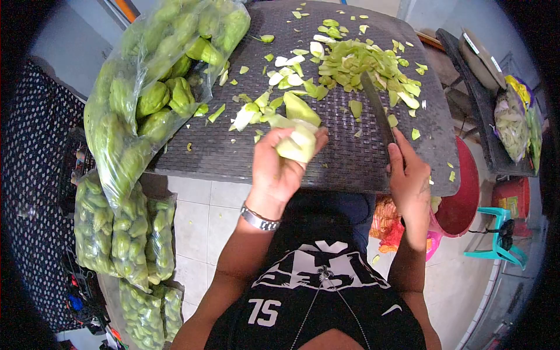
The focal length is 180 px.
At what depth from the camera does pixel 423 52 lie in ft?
1.21

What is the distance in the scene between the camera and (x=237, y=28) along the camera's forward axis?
356 mm

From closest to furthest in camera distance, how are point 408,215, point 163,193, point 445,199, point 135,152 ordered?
point 408,215 → point 135,152 → point 445,199 → point 163,193

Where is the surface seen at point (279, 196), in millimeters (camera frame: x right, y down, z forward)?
(1, 33, 269)

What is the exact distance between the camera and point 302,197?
1.160 feet

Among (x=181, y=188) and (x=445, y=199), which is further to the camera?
(x=181, y=188)

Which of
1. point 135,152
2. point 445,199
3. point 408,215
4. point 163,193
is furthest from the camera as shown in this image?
point 163,193

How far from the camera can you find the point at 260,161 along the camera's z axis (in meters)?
0.26

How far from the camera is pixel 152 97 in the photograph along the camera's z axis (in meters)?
0.29

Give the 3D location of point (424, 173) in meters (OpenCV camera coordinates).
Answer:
(0.227, -0.001, 0.212)

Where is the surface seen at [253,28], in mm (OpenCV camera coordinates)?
(-82, -478, 445)

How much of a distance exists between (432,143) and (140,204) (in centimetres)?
126.8

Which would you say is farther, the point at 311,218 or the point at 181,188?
the point at 181,188

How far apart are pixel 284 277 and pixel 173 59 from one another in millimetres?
493

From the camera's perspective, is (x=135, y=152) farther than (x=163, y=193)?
No

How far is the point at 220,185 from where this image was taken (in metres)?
1.09

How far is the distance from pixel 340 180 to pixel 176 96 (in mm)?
416

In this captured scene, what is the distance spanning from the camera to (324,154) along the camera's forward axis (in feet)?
1.19

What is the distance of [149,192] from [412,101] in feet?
4.26

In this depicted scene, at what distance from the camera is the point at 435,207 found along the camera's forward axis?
0.69m

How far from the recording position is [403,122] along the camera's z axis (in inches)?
13.96

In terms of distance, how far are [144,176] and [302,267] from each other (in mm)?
1083

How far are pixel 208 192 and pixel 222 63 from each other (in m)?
0.84
